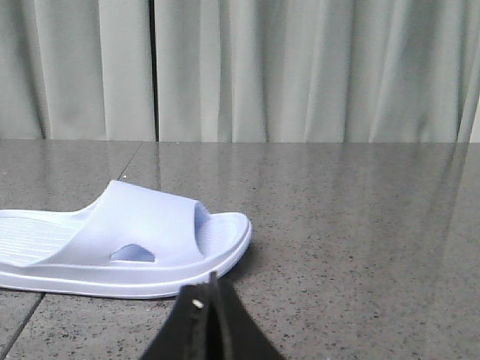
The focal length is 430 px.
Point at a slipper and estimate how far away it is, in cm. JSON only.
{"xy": [141, 243], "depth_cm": 30.4}
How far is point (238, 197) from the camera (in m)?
0.492
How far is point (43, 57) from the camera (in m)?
0.707
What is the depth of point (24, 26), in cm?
69.7
